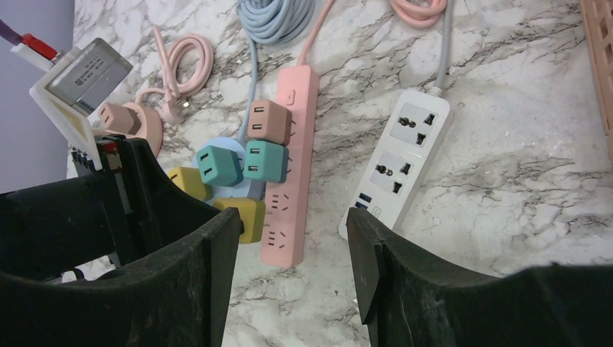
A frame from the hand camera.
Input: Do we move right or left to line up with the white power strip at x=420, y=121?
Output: right
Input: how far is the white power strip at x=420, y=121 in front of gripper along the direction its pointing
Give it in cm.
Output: approx. 14.0 cm
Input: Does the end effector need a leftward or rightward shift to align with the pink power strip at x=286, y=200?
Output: left
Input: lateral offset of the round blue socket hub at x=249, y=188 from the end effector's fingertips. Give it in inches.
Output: left by 2.4 in
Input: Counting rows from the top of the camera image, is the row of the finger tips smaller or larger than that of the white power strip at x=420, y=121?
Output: larger
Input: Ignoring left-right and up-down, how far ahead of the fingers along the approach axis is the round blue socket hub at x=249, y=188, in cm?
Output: approx. 14.8 cm
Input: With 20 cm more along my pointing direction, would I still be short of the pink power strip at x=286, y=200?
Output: no
